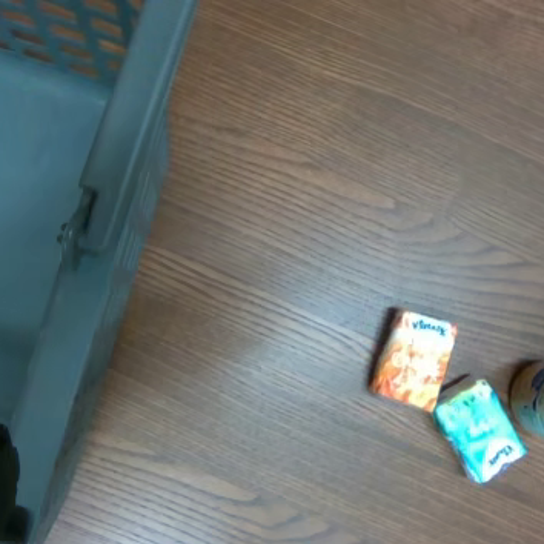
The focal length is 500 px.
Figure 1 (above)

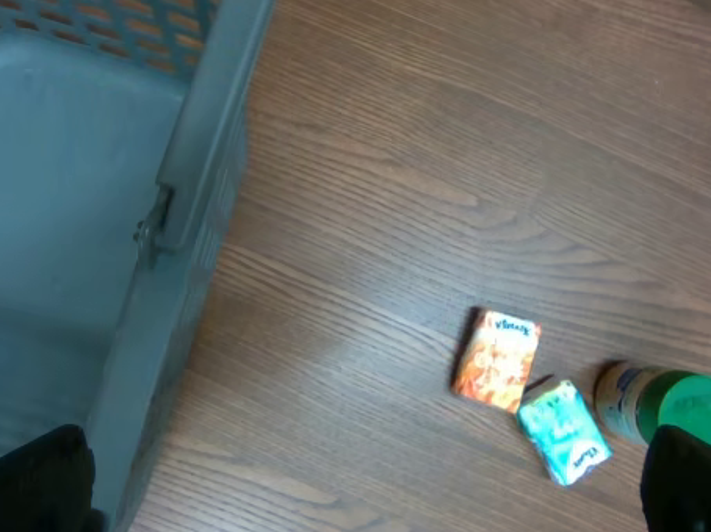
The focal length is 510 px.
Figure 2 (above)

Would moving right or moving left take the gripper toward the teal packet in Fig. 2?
right
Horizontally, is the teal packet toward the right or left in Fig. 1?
right
